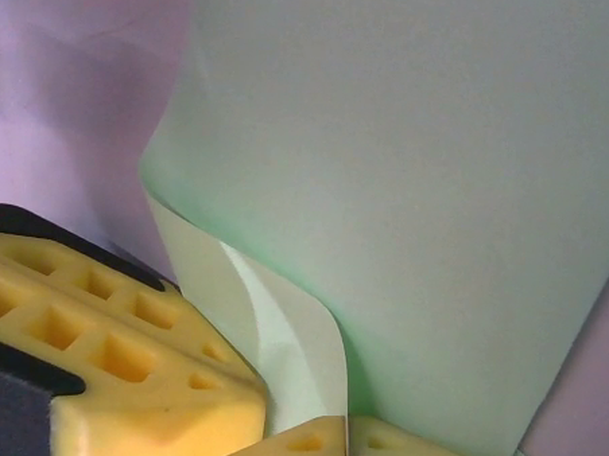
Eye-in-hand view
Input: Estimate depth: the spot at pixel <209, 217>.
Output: 11.8 cm
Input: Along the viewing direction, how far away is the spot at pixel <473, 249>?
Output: 7.6 cm
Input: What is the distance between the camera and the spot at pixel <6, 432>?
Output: 7.7 cm
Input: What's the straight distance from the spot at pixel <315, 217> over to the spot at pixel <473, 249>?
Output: 3.1 cm
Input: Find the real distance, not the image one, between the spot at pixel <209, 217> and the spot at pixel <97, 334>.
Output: 3.6 cm
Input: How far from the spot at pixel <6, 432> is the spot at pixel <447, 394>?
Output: 6.5 cm
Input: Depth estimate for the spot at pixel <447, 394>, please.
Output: 8.0 cm
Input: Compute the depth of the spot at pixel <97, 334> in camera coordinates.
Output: 9.4 cm
